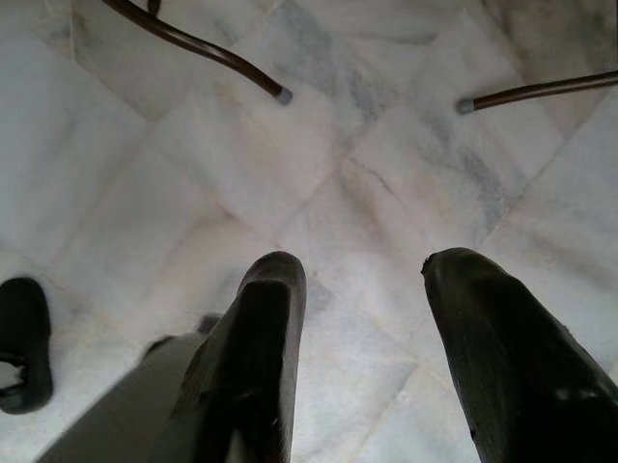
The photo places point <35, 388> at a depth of 0.585 meters.
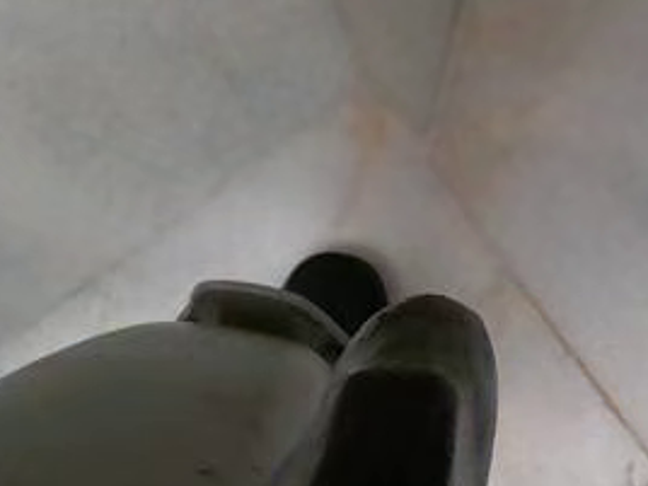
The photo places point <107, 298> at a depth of 0.632 meters.
